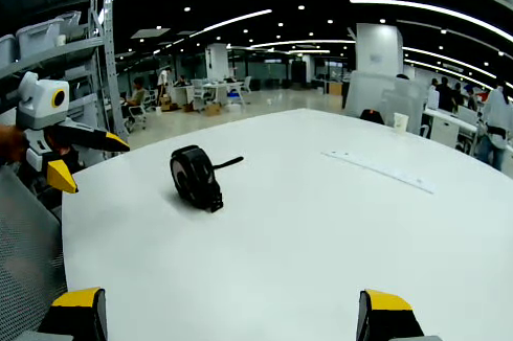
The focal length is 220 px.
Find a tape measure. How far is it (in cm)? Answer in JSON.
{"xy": [192, 167], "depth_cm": 31.8}
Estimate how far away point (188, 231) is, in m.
0.291
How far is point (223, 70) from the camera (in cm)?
542.3
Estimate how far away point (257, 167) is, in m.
0.451
